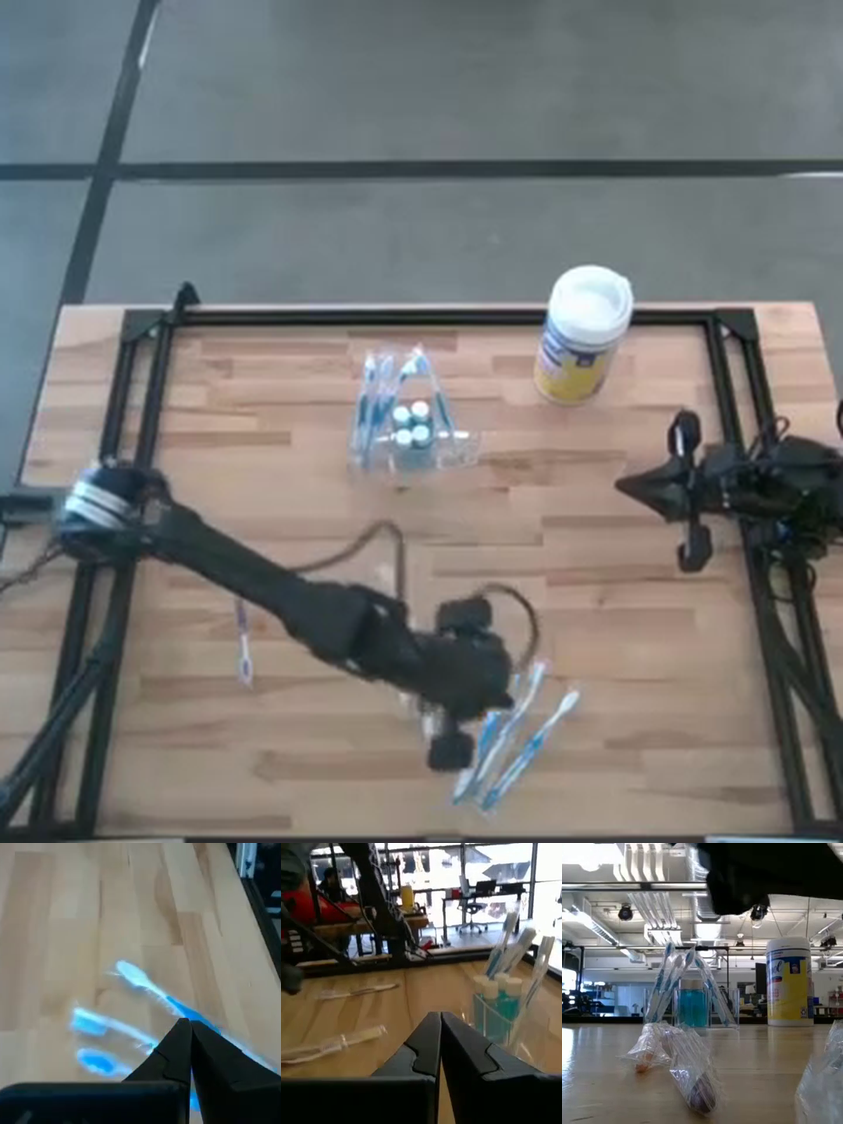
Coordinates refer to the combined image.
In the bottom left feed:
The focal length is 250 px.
Tell me the distance from the camera to the brushes located at column 123, row 1028. No need to be exact. Reply in plain English.
Relative to the camera, the brushes located at column 123, row 1028 sit at a depth of 21 cm.
Depth reading at the point at column 259, row 941? No need to be exact. Reply in plain English.
From where the picture was taken, the point at column 259, row 941 is about 27 cm away.
Who's farther from the camera here, the point at column 257, row 987 or the point at column 215, row 1044? Reply in plain English.
As for the point at column 257, row 987 and the point at column 215, row 1044, the farther away is the point at column 257, row 987.
